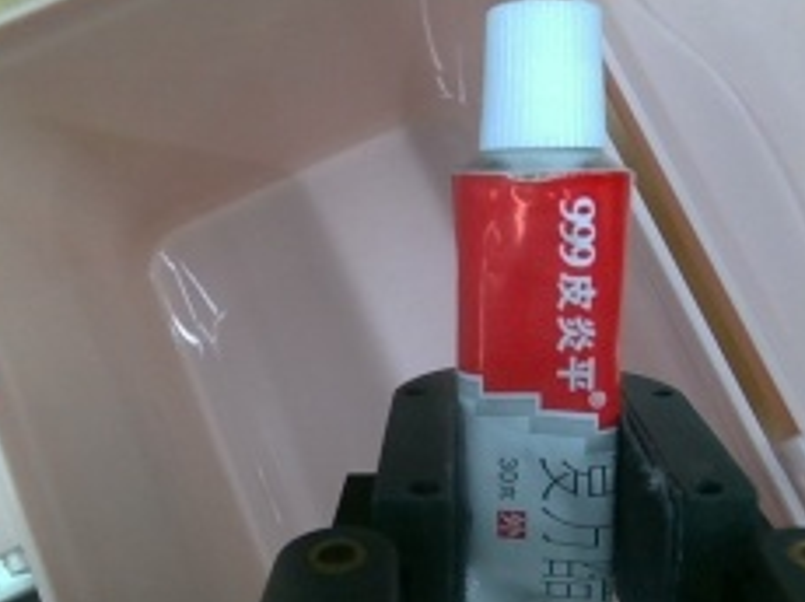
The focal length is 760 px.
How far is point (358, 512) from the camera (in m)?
0.086
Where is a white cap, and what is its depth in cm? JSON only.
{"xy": [544, 68], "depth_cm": 8.4}
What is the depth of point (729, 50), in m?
0.270
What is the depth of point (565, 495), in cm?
9.0
